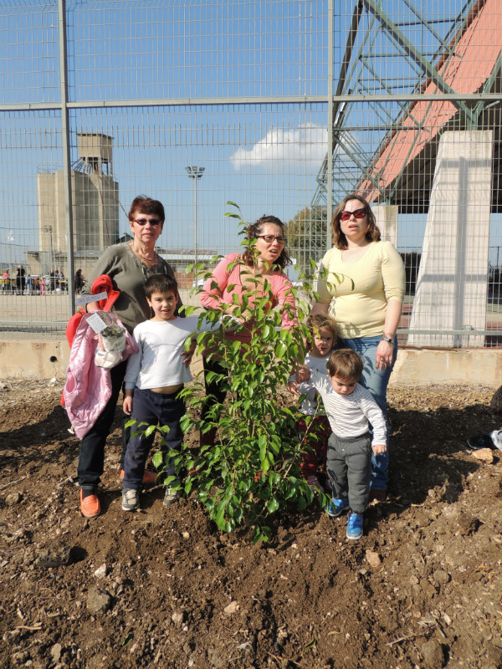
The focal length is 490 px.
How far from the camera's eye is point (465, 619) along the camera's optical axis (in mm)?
2170

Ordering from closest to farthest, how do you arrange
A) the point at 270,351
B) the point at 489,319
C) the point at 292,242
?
1. the point at 270,351
2. the point at 292,242
3. the point at 489,319

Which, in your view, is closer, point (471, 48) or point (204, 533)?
point (204, 533)

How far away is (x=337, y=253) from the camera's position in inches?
114

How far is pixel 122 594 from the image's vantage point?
2271 millimetres

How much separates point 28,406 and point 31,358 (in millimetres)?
1174

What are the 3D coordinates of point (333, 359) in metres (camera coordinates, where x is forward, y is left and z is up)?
(2.56, -0.43, -0.13)

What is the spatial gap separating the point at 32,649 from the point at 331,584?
4.40 ft

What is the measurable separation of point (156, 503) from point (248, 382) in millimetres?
1100

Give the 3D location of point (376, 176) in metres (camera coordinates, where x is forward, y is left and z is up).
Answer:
(5.68, -1.46, 1.83)

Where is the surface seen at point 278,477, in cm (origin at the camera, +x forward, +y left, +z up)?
(239, -13, -70)

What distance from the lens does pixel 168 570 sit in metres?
2.41

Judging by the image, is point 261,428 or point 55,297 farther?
point 55,297

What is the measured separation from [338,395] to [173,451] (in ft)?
3.05

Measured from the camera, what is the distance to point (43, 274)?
5801 mm

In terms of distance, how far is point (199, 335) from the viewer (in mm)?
2371

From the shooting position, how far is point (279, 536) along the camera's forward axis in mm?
2648

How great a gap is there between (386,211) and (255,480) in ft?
13.2

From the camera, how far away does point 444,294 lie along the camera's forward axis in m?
5.61

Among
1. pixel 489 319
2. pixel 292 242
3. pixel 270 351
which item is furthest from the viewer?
pixel 489 319

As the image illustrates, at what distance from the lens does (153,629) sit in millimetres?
2100

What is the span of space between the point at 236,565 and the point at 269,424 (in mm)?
741
